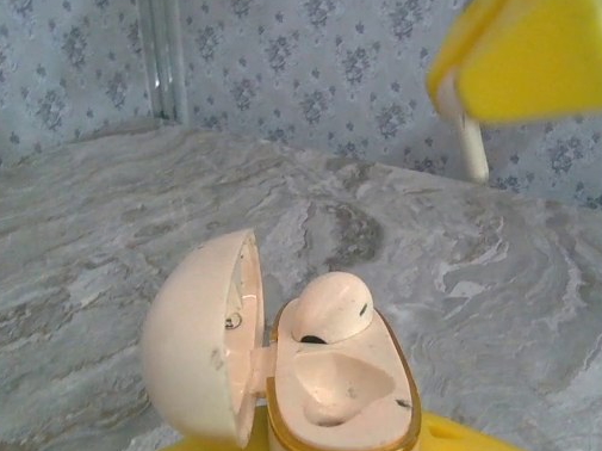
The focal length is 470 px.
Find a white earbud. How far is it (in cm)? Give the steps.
Location: (335, 306)
Endpoints: (297, 307), (372, 307)
Apparent span = 372 − 297 = 75 px
Real span ≈ 1.2 cm
Depth = focal length × real span ÷ apparent span = 470 × 1.2 ÷ 75 = 7.5 cm
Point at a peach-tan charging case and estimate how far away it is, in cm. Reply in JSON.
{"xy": [333, 376], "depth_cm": 6.9}
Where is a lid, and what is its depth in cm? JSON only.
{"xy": [203, 328], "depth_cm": 6.0}
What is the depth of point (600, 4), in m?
0.083
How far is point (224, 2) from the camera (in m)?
0.644
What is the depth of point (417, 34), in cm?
57.1
